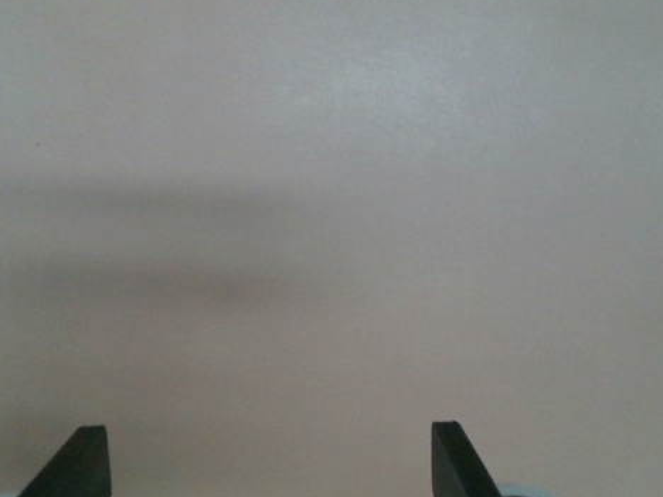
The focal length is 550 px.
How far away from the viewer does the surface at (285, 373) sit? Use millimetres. 632mm
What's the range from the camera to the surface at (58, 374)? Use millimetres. 616mm
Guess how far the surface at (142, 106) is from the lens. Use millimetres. 559mm
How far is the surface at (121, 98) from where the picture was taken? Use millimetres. 556mm
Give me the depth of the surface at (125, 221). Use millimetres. 583mm
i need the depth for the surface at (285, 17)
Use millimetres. 549mm
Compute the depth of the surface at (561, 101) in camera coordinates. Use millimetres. 585mm
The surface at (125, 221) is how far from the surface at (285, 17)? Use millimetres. 273mm
